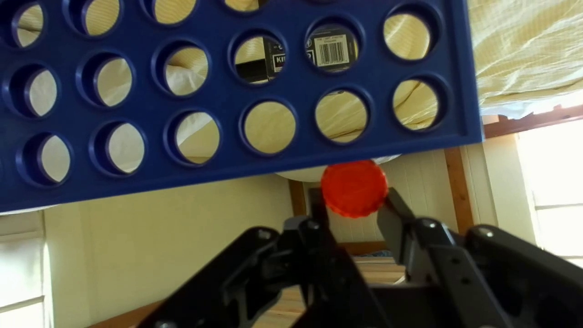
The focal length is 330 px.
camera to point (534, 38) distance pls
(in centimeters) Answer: about 62.6 cm
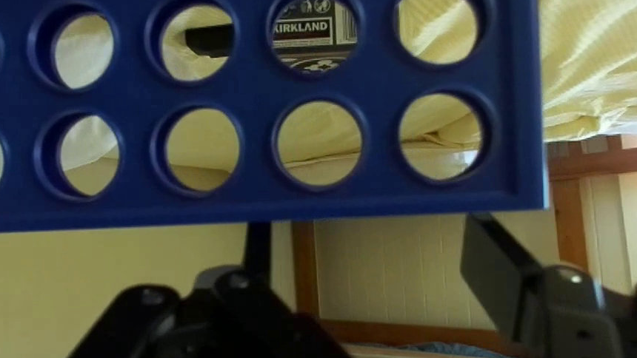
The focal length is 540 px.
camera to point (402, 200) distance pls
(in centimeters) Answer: about 15.2 cm
